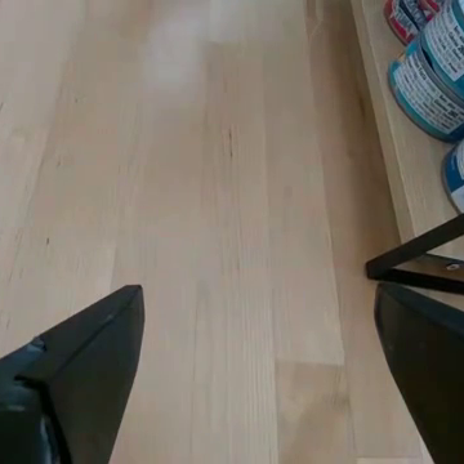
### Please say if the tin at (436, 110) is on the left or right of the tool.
Right, judging by the image.

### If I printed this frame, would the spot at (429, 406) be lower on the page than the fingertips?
Yes.

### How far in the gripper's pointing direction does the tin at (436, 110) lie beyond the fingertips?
The tin at (436, 110): 0.198m.

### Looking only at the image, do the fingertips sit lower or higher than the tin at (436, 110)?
In the image, the fingertips appear lower than the tin at (436, 110).

